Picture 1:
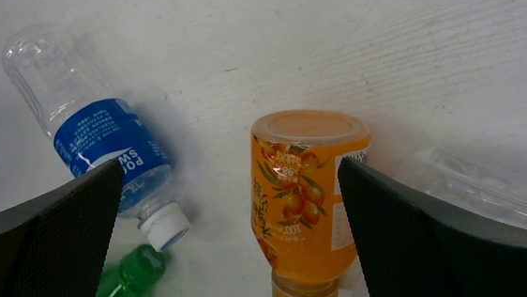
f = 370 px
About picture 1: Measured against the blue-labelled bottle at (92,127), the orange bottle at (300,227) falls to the right in the image.
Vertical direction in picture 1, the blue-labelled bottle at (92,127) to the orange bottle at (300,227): down.
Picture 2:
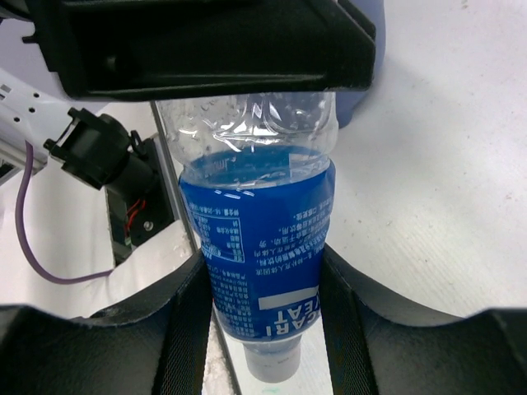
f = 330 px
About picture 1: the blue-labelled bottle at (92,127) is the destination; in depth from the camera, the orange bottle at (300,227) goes farther
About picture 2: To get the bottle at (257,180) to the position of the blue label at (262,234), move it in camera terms 0.1 cm to the right, 1.8 cm down and 0.4 cm forward.
